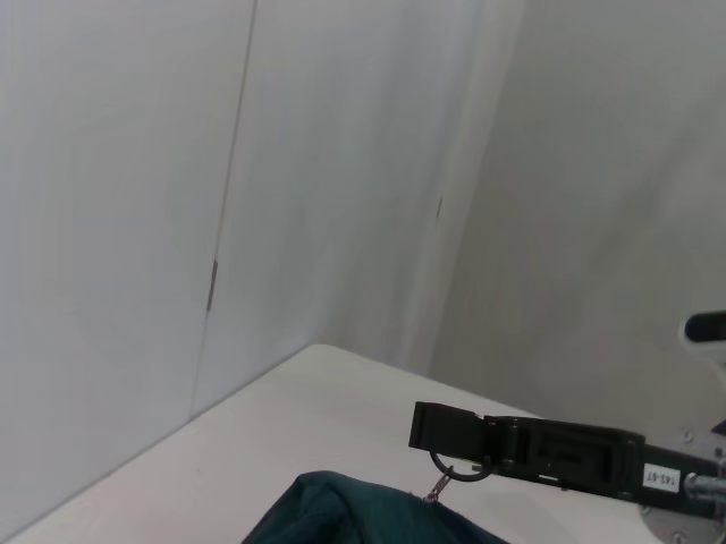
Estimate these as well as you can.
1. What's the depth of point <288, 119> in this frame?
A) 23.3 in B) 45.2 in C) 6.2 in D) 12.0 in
A)
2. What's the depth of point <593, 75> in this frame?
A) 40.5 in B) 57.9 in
B)
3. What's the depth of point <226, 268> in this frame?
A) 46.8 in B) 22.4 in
B)
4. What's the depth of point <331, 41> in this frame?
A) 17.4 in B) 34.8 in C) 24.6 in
C)
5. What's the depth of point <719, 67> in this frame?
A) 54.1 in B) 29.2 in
A)
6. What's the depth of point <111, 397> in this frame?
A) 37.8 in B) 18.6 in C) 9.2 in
B)
